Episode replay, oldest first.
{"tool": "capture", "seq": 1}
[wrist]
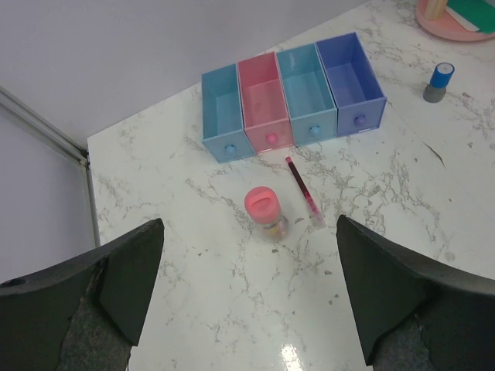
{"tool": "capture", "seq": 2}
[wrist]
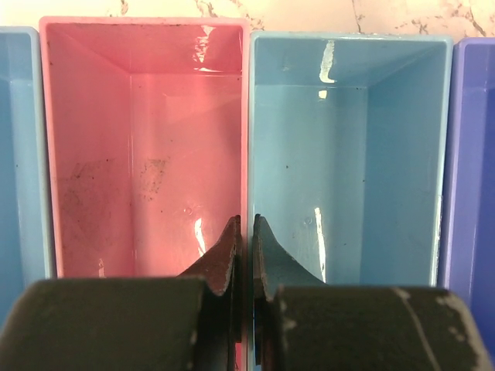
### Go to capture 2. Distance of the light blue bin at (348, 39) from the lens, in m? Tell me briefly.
Its depth is about 0.116m.

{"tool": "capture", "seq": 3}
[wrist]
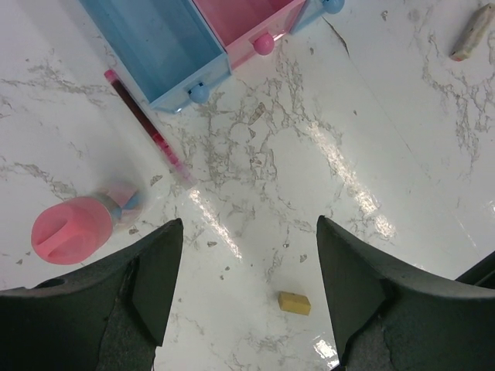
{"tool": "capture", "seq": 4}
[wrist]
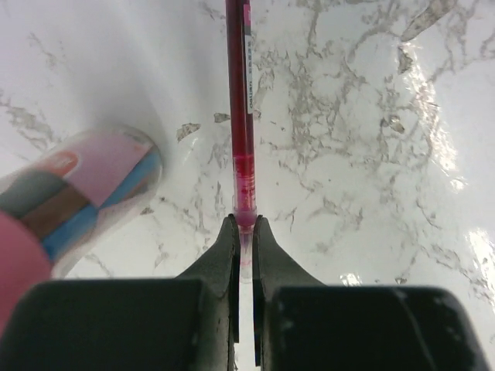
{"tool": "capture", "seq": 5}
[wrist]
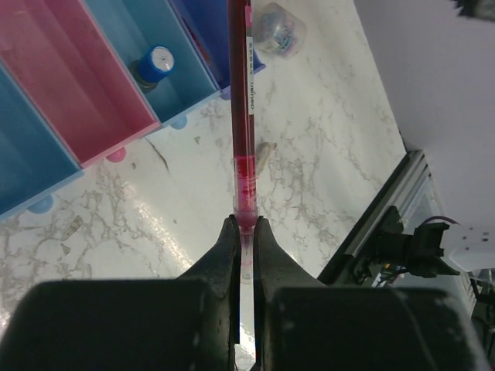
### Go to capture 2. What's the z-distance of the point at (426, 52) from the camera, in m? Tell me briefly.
It's about 0.125m away.

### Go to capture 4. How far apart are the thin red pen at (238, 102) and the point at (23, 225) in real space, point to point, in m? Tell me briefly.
The distance is about 0.084m.

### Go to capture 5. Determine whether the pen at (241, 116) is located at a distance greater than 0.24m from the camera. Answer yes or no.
No

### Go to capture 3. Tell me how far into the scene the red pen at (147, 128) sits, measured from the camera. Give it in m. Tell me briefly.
Estimated at 0.306m.

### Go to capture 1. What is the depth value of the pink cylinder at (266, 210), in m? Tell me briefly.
The camera is 0.372m from the pink cylinder at (266, 210).

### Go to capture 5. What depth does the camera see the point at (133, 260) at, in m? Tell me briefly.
Estimated at 0.325m.

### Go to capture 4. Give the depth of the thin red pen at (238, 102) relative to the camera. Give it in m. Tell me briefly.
About 0.123m from the camera.

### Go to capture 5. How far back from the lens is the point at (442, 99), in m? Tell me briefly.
0.666m, roughly.

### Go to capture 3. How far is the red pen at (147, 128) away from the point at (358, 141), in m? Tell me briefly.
It's about 0.223m.

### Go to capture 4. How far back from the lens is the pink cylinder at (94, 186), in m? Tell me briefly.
It's roughly 0.118m from the lens.

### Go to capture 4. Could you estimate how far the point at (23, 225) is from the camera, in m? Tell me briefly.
About 0.086m from the camera.

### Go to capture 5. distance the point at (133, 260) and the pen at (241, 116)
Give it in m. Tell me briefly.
Approximately 0.259m.

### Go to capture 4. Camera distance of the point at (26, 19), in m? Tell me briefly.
The depth is 0.153m.

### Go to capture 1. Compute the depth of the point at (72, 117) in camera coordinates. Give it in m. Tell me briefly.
I'd say 0.631m.

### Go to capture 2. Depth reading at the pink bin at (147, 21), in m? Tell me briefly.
Roughly 0.108m from the viewpoint.

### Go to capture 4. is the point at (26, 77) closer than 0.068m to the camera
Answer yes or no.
No

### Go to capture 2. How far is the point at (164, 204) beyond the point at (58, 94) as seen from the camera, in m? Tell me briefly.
0.063m more distance.

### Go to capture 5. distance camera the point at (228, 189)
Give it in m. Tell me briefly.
Depth: 0.403m.

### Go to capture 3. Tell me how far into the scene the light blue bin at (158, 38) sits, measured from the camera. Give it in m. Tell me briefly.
Estimated at 0.298m.

